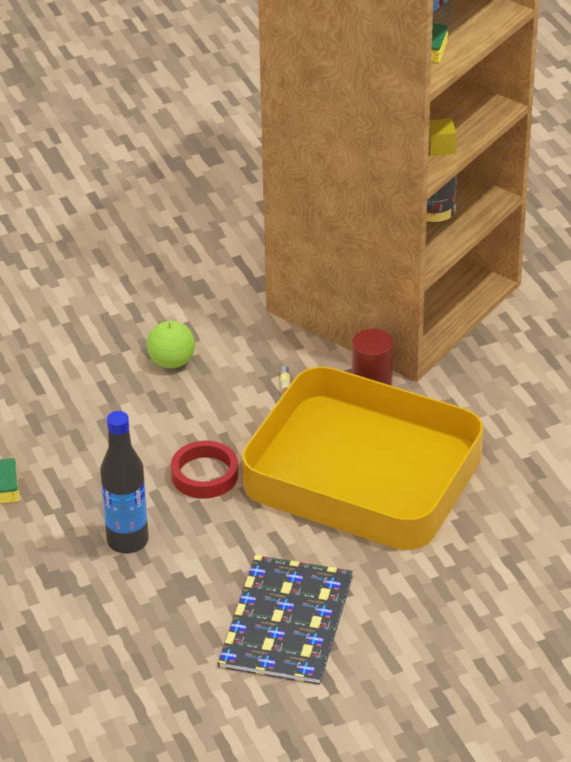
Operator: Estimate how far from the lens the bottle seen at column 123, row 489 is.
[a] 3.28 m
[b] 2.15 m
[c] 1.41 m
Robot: [a] 3.28 m
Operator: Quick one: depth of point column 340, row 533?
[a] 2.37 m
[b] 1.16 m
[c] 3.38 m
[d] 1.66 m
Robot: [c] 3.38 m
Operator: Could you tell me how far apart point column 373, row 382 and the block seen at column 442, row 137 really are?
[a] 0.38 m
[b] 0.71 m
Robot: [a] 0.38 m
